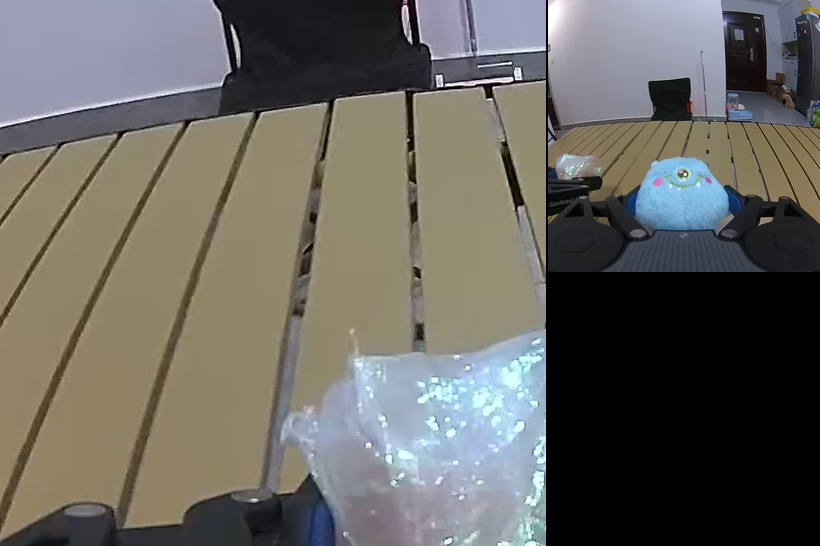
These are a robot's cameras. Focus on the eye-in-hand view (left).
- further back: the slatted table at (163, 247) or the surface at (383, 61): surface at (383, 61)
- less depth (the surface at (124, 60) vs the surface at (170, 309)): surface at (170, 309)
- sensor-to-surface at (499, 263) distance (cm): 36.1
